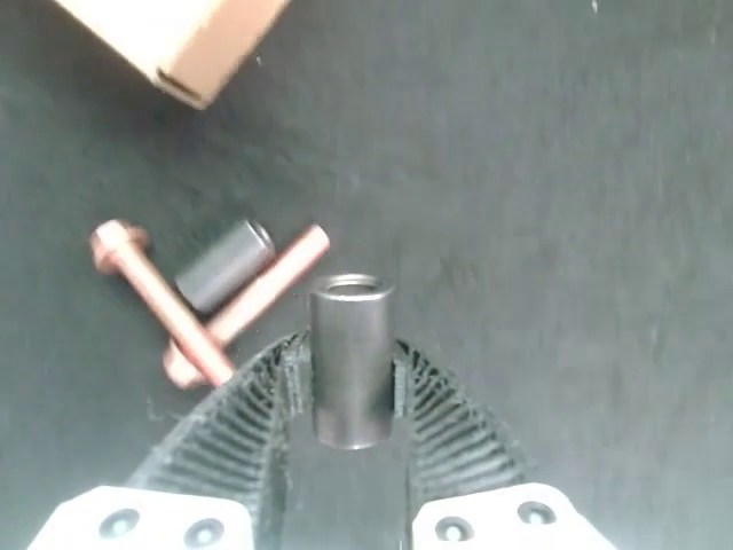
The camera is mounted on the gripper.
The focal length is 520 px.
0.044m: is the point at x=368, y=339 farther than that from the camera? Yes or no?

Yes

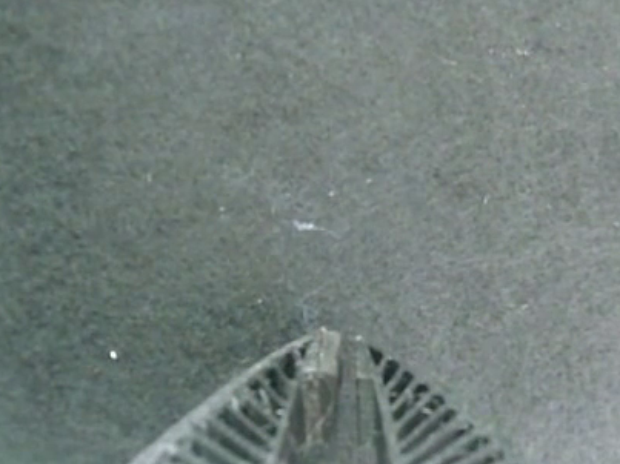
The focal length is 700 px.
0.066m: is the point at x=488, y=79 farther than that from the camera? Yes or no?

Yes

